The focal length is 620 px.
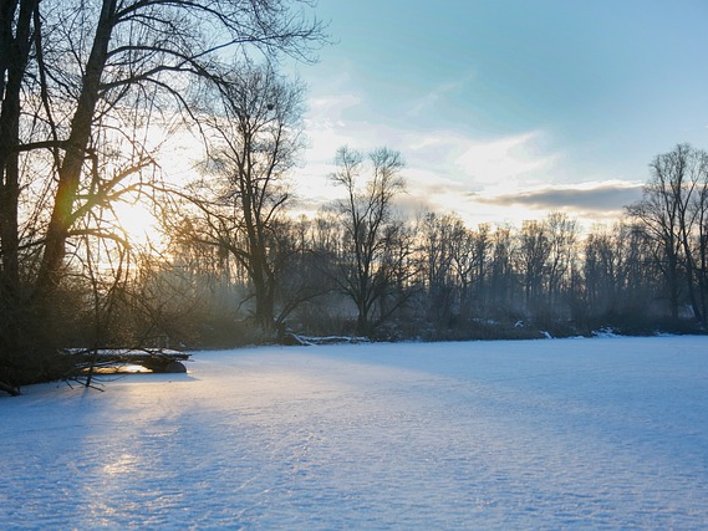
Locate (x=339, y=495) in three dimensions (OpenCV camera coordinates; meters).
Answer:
(-0.10, 1.52, 4.08)

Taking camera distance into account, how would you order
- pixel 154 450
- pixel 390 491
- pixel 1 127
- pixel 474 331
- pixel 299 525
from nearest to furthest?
pixel 299 525 < pixel 390 491 < pixel 154 450 < pixel 1 127 < pixel 474 331

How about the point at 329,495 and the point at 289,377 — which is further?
the point at 289,377

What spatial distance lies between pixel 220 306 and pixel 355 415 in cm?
1771

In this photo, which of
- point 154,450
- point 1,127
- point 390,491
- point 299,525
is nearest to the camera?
point 299,525

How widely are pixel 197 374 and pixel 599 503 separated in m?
9.67

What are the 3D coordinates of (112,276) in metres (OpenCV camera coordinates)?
(-3.46, 0.16, 8.81)

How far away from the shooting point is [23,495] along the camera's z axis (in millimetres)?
3964

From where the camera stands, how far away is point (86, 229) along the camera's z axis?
821cm

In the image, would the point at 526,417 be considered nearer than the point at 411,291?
Yes

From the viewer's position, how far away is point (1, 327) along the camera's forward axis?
832cm

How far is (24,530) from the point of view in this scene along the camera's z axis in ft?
11.0

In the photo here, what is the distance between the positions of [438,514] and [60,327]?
25.6ft

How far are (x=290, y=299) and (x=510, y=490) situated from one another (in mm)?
24774

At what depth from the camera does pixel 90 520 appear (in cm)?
351

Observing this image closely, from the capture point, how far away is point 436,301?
36443 millimetres

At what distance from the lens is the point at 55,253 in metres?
8.85

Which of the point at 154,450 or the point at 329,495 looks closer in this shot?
the point at 329,495

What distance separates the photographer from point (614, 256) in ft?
254

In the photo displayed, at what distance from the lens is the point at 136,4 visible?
1090cm

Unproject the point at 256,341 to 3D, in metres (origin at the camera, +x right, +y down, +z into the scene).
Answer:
(-3.86, 3.02, 24.57)

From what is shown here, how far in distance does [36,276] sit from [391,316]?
27.0 metres

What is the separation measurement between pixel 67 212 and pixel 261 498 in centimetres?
592
